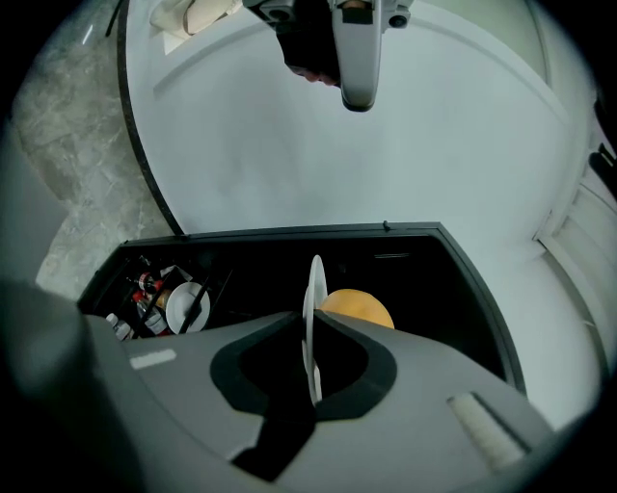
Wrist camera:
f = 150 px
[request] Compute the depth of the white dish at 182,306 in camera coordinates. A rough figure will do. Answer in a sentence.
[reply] The camera is 28 centimeters from the white dish at 182,306.
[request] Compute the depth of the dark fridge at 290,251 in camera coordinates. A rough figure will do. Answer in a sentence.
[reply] The camera is 23 centimeters from the dark fridge at 290,251.
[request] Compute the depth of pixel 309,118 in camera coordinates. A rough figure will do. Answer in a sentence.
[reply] The camera is 32 centimeters from pixel 309,118.
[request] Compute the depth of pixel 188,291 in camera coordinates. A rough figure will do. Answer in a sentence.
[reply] The camera is 30 centimeters from pixel 188,291.
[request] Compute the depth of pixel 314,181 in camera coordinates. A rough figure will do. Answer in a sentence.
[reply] The camera is 43 centimeters from pixel 314,181.
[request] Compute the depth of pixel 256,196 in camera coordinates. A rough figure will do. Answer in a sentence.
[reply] The camera is 48 centimeters from pixel 256,196.
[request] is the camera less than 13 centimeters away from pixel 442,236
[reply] no
